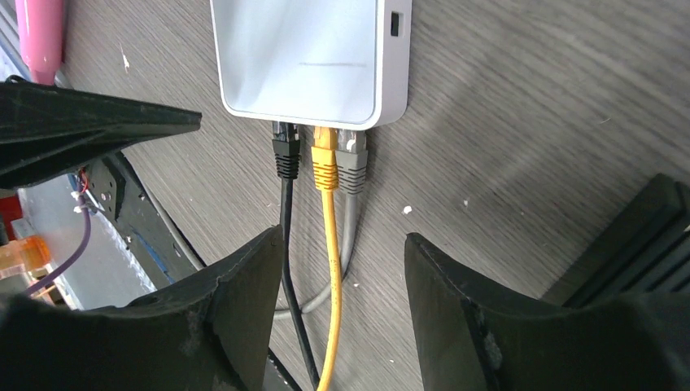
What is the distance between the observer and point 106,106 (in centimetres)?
12.4

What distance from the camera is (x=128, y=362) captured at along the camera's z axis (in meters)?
0.051

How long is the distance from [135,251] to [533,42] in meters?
0.427

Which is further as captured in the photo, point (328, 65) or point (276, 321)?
point (276, 321)

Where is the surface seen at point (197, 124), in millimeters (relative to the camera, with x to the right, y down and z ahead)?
(-68, -33, 160)

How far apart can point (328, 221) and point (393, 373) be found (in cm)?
10.2

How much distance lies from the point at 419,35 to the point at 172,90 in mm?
205

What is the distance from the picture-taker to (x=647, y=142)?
109 millimetres

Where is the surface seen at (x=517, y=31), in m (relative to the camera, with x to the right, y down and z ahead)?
(0.059, -0.057, 0.121)

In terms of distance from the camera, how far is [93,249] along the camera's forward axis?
0.507 meters

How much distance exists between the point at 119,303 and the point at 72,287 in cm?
25.8

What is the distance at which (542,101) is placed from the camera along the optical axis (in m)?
0.123

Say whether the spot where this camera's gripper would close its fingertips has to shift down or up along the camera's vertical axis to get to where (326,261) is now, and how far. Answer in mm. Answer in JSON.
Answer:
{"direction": "down", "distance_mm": 22}

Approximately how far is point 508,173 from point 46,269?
3.047ft

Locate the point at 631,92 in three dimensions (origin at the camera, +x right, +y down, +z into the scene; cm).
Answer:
(8.8, -3.2, 10.8)

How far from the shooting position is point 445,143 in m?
0.149

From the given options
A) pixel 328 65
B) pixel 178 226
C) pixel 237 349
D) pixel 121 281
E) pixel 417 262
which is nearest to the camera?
pixel 237 349

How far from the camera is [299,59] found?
15.3 centimetres

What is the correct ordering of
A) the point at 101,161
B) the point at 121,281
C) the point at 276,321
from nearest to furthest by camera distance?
the point at 276,321, the point at 101,161, the point at 121,281

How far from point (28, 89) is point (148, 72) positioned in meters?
0.195

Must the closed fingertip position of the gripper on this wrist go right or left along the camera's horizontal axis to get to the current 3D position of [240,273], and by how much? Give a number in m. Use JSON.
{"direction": "left", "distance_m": 0.026}

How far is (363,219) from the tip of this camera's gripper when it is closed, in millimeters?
41

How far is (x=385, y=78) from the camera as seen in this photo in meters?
0.134

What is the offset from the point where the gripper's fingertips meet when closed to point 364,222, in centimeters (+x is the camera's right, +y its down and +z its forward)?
(1.2, -0.3, 3.9)

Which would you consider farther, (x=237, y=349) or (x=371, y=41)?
(x=371, y=41)

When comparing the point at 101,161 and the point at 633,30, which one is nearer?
the point at 633,30

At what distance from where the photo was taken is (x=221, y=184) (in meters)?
0.261
